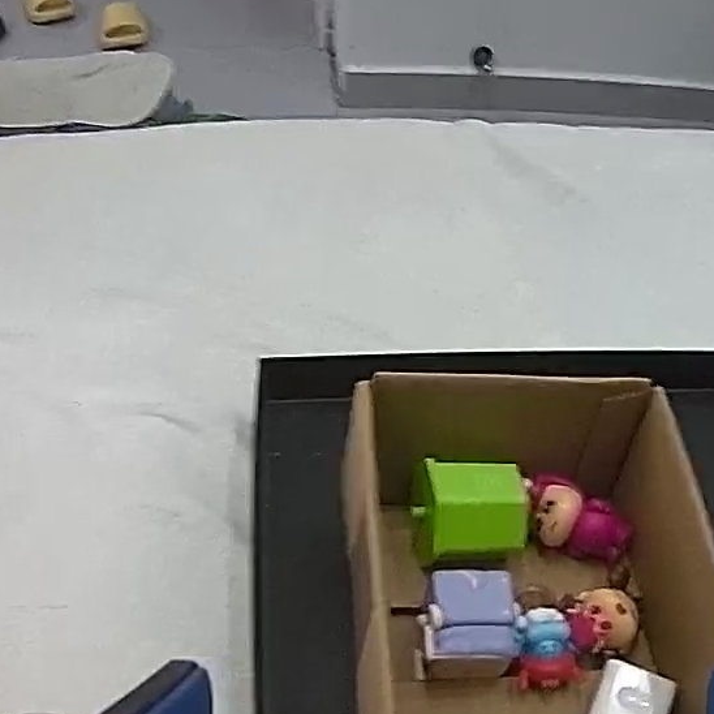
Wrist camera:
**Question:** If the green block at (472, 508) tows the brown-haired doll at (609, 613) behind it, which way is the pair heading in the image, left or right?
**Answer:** left

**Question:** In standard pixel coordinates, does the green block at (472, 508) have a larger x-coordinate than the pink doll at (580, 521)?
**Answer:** no

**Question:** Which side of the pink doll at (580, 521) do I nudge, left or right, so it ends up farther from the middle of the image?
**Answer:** left

